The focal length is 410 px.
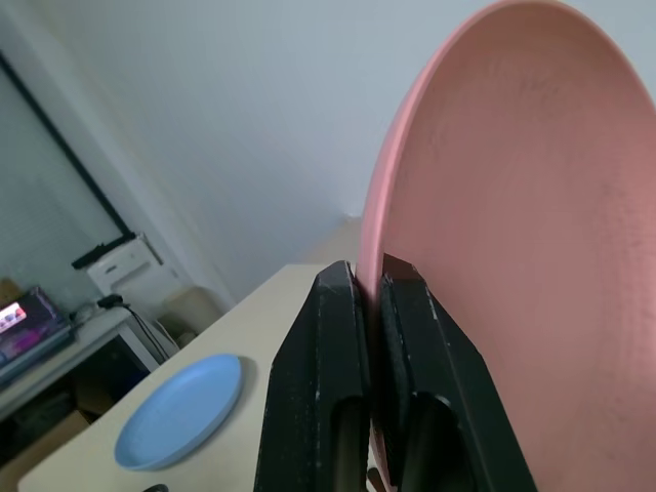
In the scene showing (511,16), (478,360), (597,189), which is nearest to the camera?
(478,360)

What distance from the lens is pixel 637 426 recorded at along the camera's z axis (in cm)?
15.2

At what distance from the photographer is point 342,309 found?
7.1 centimetres

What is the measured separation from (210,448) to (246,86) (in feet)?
2.418

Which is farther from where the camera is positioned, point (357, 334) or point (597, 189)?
point (597, 189)

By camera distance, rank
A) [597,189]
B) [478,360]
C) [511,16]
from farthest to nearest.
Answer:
[597,189] → [511,16] → [478,360]

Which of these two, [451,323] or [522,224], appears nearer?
[451,323]

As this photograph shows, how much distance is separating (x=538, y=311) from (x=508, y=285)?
2.3cm

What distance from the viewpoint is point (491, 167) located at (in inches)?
5.32

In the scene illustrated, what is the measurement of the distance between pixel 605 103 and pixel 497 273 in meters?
0.090

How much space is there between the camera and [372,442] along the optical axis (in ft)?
0.261

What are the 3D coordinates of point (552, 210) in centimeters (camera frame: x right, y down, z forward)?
(9.1, -1.4, 15.9)

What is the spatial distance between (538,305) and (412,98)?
0.104 metres

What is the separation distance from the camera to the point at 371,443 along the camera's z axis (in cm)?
8.0

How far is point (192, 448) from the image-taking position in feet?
1.632

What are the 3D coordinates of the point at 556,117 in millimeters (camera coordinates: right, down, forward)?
(89, -49, 153)

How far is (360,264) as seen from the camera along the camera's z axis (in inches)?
3.25

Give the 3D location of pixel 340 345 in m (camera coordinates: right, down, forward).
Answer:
(0.003, 0.016, 0.065)

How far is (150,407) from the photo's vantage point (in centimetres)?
61.3

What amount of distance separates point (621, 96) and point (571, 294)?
8.1cm

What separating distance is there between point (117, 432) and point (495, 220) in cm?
68.7

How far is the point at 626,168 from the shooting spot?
0.564ft

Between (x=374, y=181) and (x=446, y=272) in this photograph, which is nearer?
(x=374, y=181)
